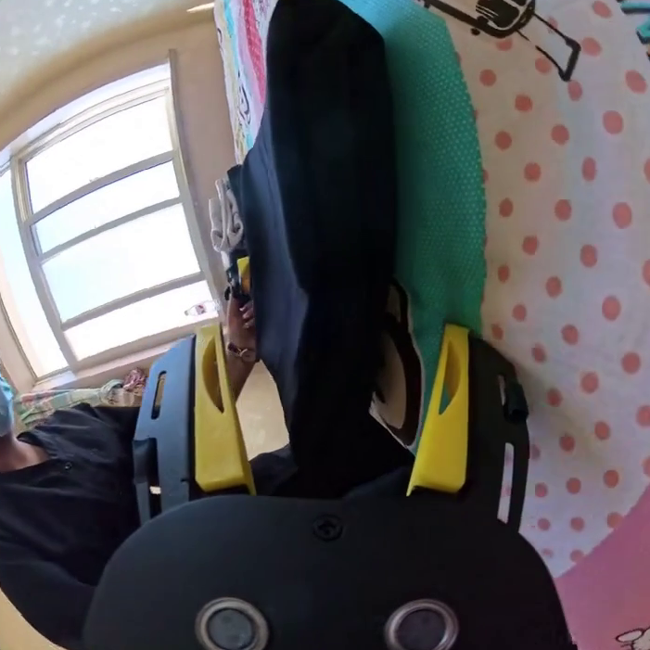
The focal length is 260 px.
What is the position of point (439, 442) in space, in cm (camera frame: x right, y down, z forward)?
(3.3, 3.3, 6.6)

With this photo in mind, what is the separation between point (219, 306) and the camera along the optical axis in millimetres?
1257

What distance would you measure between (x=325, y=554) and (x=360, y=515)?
0.036 feet

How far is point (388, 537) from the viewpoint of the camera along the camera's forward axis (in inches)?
1.64

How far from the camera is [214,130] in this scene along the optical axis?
89.5cm

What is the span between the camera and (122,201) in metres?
1.01

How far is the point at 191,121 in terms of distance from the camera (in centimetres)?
84.5

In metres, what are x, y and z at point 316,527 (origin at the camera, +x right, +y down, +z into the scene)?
(-0.002, 0.042, 0.044)

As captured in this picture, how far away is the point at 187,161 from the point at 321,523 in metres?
1.31

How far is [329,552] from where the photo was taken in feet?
0.13

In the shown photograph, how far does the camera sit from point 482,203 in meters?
0.07

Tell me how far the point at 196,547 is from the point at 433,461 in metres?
0.06

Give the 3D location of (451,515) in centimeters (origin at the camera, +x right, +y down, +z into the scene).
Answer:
(2.8, 4.1, 4.4)

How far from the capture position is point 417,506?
0.05m

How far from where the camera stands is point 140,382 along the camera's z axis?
1148mm
